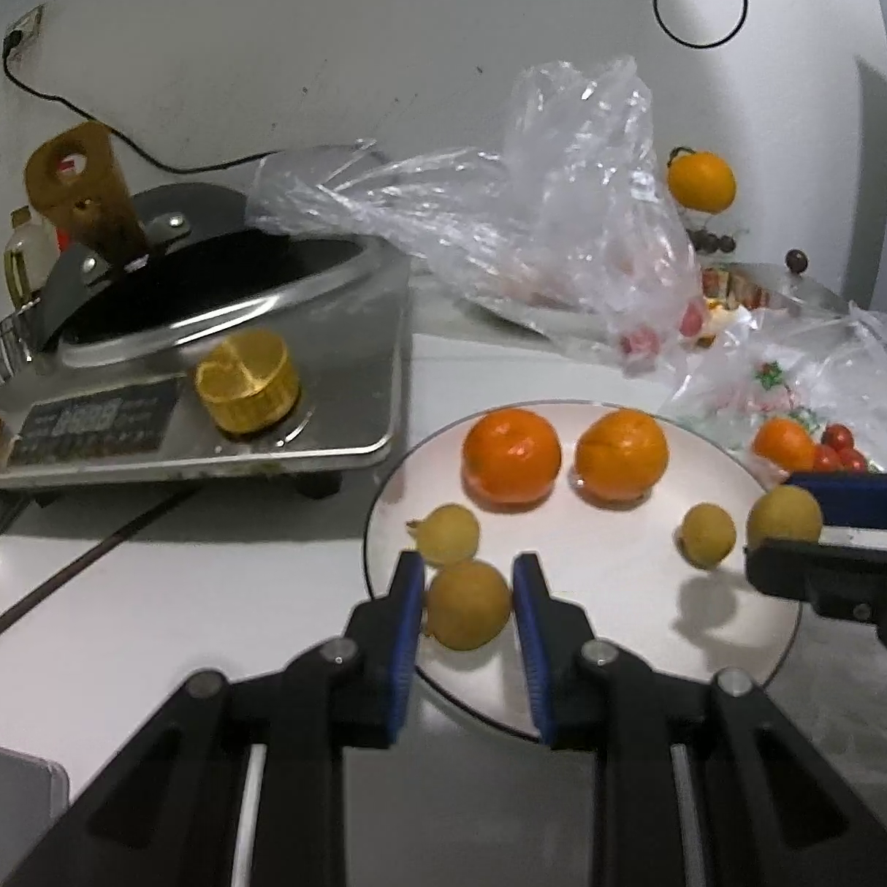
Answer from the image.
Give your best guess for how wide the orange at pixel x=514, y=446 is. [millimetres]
My estimate is 43 millimetres.
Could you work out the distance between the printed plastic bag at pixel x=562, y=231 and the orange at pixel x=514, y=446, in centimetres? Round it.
20 centimetres
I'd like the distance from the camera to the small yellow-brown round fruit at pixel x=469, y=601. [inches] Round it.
The small yellow-brown round fruit at pixel x=469, y=601 sits about 4 inches away.
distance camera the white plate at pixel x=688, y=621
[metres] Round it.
About 0.15 metres from the camera.
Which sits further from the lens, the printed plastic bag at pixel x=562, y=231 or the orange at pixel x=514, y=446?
The printed plastic bag, I'd say.
